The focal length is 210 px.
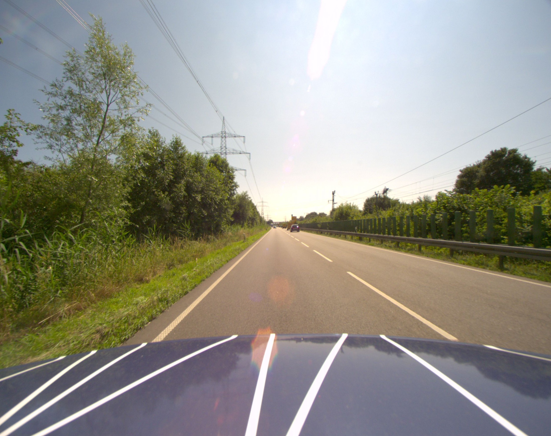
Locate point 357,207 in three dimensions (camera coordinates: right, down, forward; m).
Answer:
(12.99, -1.70, 34.12)

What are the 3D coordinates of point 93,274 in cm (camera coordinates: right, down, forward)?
(-464, 144, 533)

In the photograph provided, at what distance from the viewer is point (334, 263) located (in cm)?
882

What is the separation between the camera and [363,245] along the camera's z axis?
1519 centimetres

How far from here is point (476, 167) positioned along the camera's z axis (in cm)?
4318

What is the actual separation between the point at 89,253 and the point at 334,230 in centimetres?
2507

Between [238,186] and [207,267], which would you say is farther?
[238,186]

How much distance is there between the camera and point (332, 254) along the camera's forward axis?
1129 centimetres

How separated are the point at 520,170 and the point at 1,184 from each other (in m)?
61.2

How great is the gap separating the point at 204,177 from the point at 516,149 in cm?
5318

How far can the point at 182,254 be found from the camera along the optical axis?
8.88 metres

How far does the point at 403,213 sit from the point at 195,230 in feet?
55.8

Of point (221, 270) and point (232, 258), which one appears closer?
point (221, 270)

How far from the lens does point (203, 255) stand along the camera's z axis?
11041 mm

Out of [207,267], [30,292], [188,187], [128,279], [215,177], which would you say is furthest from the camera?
[215,177]

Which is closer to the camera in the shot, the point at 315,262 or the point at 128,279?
the point at 128,279

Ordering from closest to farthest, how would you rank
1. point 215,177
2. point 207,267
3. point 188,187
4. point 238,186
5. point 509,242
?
point 207,267
point 509,242
point 188,187
point 215,177
point 238,186

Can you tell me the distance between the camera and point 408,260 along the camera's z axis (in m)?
9.12

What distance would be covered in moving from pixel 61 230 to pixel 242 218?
3219cm

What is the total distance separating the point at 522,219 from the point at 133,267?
15.1m

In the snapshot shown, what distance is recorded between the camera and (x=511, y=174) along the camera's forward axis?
37266 millimetres

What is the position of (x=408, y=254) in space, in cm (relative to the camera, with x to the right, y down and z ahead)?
(677, 188, 1090)

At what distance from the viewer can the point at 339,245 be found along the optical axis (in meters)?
15.6
